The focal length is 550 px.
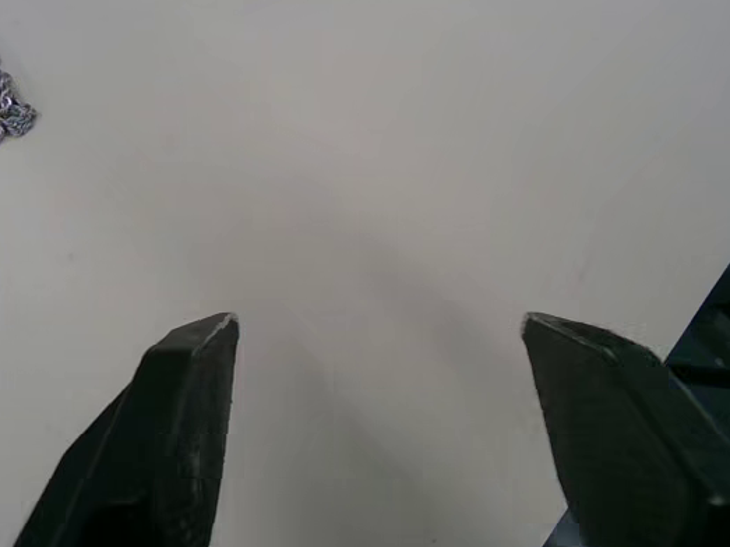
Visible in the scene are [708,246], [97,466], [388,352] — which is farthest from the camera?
[708,246]

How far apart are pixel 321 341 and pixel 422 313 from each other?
0.03 meters

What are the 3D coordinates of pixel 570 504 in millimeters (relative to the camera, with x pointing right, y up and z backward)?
(30, -34, -81)

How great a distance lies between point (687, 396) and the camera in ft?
0.23

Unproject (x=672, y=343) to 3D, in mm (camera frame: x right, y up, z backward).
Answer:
(101, -23, -184)

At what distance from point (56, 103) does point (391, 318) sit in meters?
0.13

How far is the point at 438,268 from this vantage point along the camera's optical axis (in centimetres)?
17.6

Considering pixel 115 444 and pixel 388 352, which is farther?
pixel 388 352

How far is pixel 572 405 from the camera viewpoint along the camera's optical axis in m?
0.08

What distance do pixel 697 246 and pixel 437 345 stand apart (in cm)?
10.6

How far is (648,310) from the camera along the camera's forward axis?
0.19m

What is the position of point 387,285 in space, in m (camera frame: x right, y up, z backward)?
(0.007, -0.004, -0.171)

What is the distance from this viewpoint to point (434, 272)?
0.574ft

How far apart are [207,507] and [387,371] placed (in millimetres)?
92

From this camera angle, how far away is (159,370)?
0.07 m

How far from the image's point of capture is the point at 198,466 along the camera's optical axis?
0.07 m

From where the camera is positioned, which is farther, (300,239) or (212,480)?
(300,239)

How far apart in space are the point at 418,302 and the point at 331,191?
45mm

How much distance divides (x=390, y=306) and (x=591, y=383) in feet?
0.31

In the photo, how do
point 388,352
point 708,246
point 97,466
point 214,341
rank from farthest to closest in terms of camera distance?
1. point 708,246
2. point 388,352
3. point 214,341
4. point 97,466

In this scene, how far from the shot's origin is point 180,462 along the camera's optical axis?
0.06m

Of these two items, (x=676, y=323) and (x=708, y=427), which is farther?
(x=676, y=323)

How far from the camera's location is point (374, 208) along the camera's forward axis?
0.18 m
